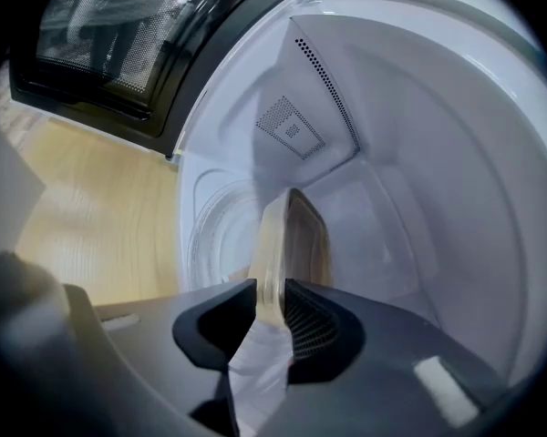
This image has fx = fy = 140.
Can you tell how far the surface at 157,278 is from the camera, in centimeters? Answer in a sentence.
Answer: The camera is separated from the surface at 157,278 by 11.8 centimeters.
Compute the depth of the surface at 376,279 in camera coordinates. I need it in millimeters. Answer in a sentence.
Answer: The estimated depth of the surface at 376,279 from the camera is 227 millimeters.
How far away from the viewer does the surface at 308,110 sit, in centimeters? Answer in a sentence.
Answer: Measured from the camera, the surface at 308,110 is 15.3 centimeters away.
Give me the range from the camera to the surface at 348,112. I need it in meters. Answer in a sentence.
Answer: The range from the camera to the surface at 348,112 is 0.139 meters.
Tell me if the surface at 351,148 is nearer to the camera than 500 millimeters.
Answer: Yes.
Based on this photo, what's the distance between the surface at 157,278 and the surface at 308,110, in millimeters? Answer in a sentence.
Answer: A straight line from the surface at 157,278 to the surface at 308,110 would be 276 millimeters long.
